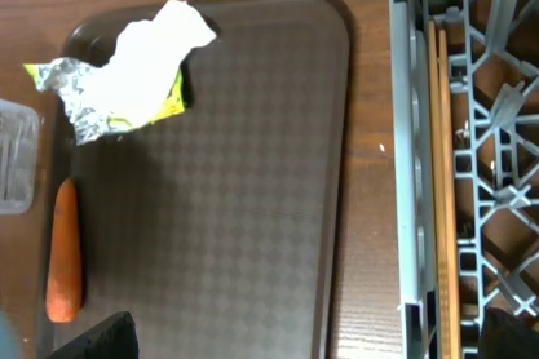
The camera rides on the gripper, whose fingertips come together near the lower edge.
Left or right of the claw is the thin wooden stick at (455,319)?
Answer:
Right
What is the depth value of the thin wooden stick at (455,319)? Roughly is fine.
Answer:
27 centimeters
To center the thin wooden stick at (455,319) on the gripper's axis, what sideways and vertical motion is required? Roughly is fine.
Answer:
Right 9 centimeters; down 12 centimeters
